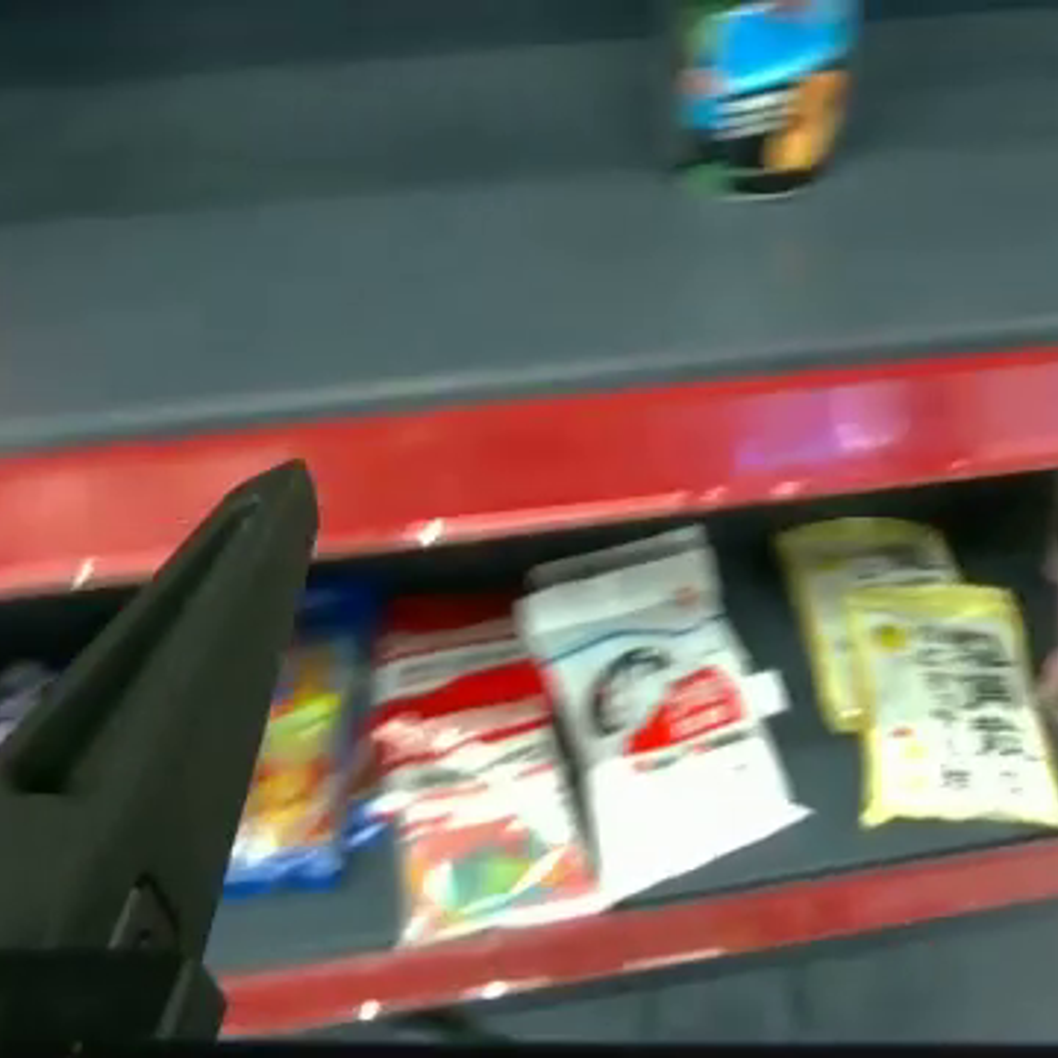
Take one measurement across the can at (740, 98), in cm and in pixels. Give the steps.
Actual span ≈ 6.1 cm
Edges: (680, 98), (844, 98)
Apparent span = 844 - 680 = 164 px
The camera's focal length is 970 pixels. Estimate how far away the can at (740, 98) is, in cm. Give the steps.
Distance = focal length · actual span / apparent span = 970 · 6.1 / 164 = 36.1 cm
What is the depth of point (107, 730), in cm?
8.7
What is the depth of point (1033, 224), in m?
0.35
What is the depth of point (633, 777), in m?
0.62
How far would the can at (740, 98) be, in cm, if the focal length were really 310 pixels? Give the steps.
Distance = focal length · actual span / apparent span = 310 · 6.1 / 164 = 11.5 cm
